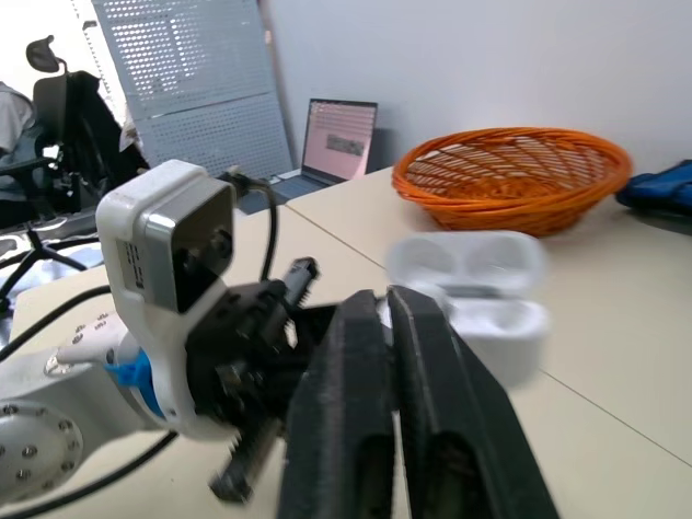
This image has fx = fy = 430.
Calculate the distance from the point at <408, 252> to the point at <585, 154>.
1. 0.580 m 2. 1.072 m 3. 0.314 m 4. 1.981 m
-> 1
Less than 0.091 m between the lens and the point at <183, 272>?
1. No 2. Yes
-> 1
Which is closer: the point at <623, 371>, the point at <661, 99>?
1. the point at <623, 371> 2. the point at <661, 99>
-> 1
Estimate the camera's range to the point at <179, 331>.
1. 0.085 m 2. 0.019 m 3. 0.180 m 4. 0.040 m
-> 3
